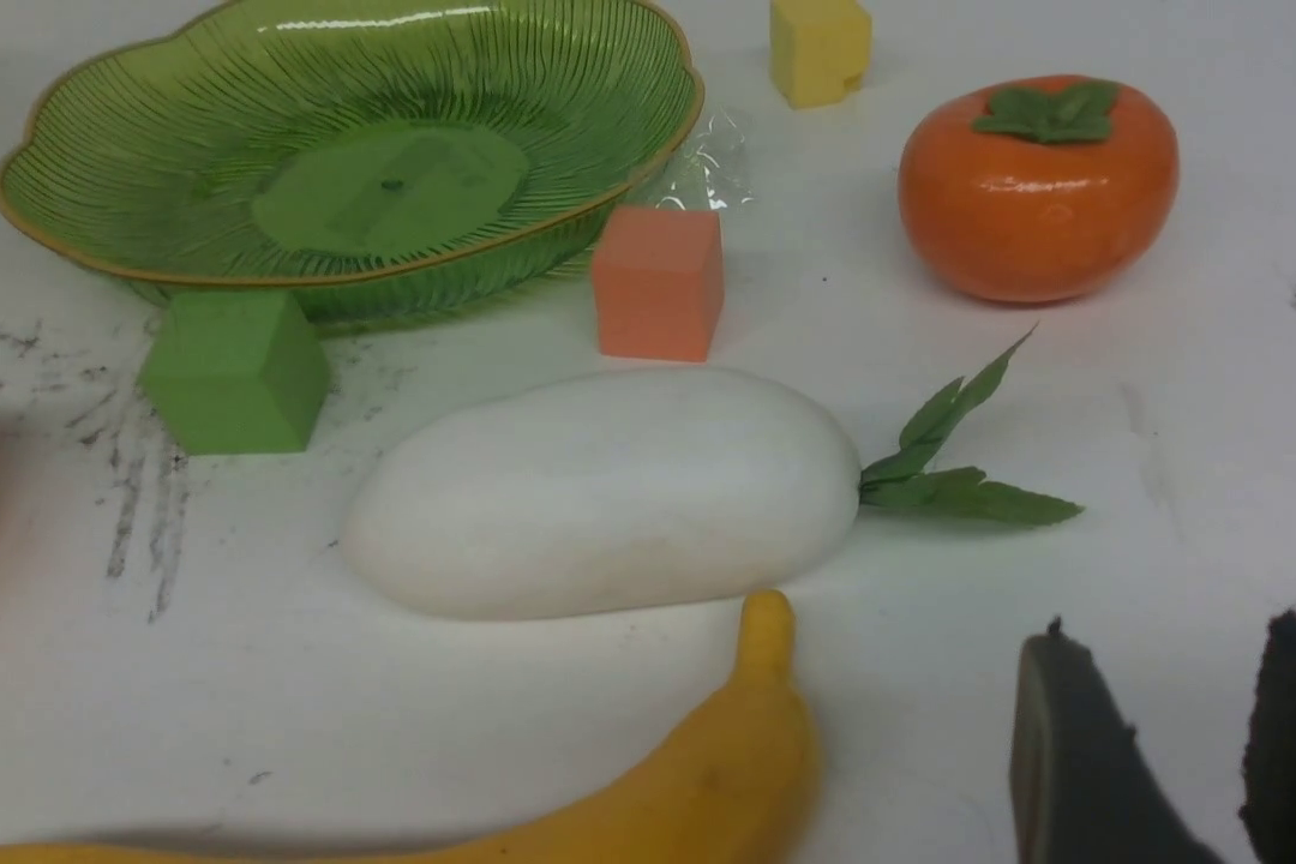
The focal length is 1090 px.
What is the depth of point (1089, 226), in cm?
33.1
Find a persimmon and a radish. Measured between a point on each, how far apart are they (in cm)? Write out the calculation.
Persimmon: at (1039, 185), depth ≈ 32.6 cm
Radish: at (606, 491), depth ≈ 25.9 cm
Offset across the image ≈ 15.0 cm
Depth offset = 32.6 − 25.9 = 6.7 cm
Distance = √(offset across the image² + depth offset²) = √(15.0² + 6.7²) = 16.4 cm
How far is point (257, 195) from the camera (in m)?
0.429
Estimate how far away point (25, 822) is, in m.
0.245
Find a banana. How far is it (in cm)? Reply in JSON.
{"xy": [678, 792], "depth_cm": 21.8}
